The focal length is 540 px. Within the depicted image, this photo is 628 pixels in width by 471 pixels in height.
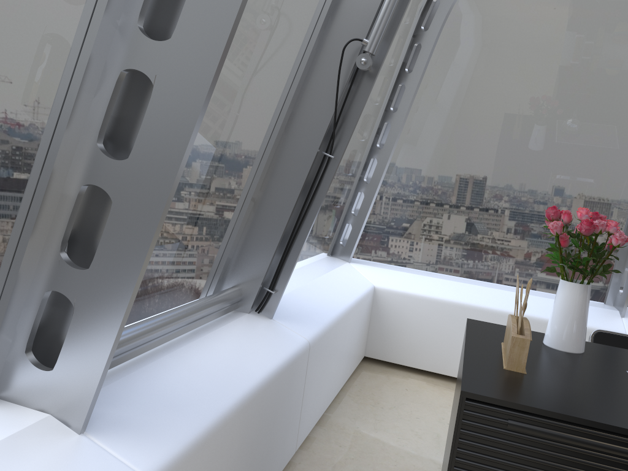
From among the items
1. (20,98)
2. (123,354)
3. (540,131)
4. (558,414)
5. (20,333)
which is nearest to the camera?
(20,98)

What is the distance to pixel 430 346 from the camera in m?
4.18

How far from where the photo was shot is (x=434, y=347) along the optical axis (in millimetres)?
4169

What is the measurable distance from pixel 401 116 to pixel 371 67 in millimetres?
1706

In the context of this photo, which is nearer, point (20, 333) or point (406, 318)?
point (20, 333)

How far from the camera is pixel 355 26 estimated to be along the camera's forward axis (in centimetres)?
238

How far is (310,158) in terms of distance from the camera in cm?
249

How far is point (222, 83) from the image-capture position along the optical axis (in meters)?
1.88

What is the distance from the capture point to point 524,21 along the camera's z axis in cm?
378

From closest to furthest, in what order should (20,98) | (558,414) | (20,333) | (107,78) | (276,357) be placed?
(20,98) → (107,78) → (20,333) → (558,414) → (276,357)

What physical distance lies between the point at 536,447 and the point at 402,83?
10.1 ft

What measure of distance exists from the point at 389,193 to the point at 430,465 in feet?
7.48

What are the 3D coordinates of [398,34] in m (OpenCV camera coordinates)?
(0.57, -1.35, 3.66)

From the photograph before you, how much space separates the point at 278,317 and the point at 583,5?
291 centimetres

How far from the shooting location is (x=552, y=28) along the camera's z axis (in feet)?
12.3

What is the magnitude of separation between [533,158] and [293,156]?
2.34m

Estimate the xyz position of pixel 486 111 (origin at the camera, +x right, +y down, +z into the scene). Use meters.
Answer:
(1.29, -0.92, 4.07)

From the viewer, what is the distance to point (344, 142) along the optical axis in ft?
8.27

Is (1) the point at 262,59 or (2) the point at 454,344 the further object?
(2) the point at 454,344

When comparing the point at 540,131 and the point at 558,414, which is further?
the point at 540,131

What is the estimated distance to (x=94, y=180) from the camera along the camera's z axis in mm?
1331

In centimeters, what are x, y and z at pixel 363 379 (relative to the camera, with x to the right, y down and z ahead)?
(37, 106, 398)

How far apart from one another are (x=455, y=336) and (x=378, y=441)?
4.33ft
